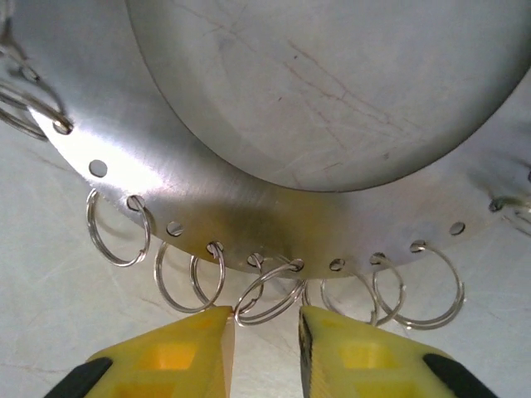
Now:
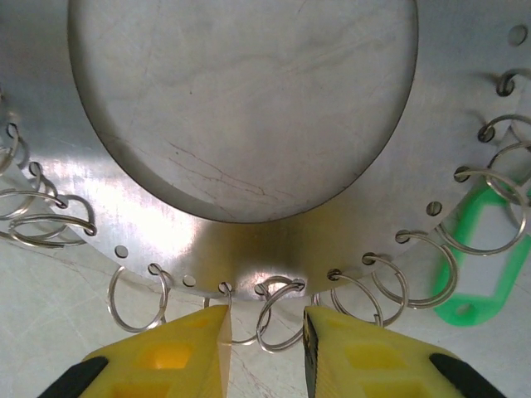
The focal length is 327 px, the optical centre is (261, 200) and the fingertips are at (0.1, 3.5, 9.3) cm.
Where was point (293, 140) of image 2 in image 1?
[440, 58]
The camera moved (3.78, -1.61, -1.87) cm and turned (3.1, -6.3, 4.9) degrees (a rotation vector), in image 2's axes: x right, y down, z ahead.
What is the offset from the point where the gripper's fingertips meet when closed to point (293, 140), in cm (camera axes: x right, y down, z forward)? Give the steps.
Match in image 1: (440, 58)
Lens distortion: small
Without the rotation = (440, 58) rotated by (-3.1, 6.3, -4.9) degrees = (472, 53)
Disparity in x = 472 - 293 = 179 px
Pixels from centre = 472 - 261 = 211 px
Depth = (focal length * move right - pixels from centre * move ahead) / disparity = (327 * 3.78 - 211 * (-1.87)) / 179 = (1236.06 - (-394.57)) / 179 = 1630.63 / 179 = 9.1 cm
Right of the camera = (x - centre x) * depth / focal length = (293 - 261) * 9.1 / 327 = 0.9 cm
Down from the camera = (y - centre y) * depth / focal length = (140 - 200) * 9.1 / 327 = -1.7 cm
From the fingertips = (right, down, depth) - fingertips = (0.9, -1.7, 9.1) - (0.1, 3.5, 9.3) = (0.8, -5.2, -0.2) cm
Between the fingers? no
